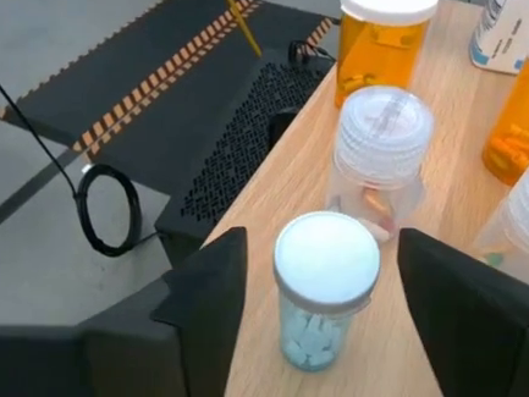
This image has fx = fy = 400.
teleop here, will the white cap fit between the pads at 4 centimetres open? Yes
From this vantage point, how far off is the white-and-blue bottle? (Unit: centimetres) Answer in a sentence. The depth is 21.7 centimetres.
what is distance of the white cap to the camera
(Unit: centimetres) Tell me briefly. Around 9.4 centimetres.
